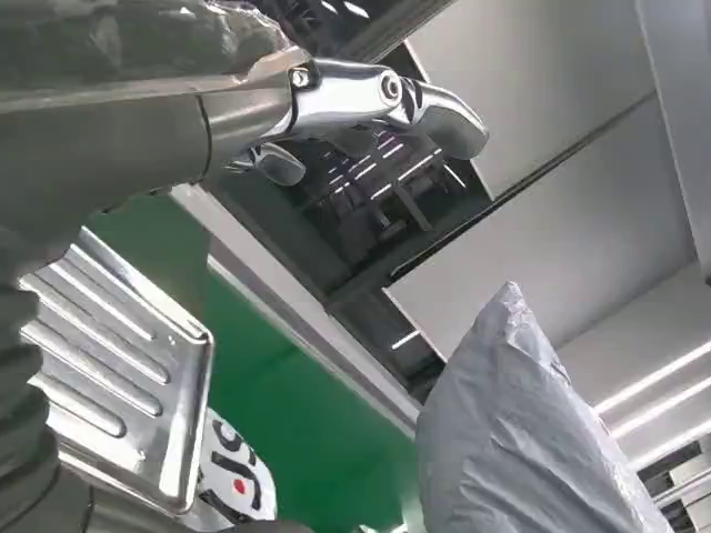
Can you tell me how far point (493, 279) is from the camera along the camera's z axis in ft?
10.11

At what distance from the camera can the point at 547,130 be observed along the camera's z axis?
8.900 feet

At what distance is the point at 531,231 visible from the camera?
296.9 centimetres

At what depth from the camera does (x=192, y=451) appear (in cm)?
43.5

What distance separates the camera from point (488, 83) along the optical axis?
258.0 centimetres

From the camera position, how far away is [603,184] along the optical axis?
2873 mm
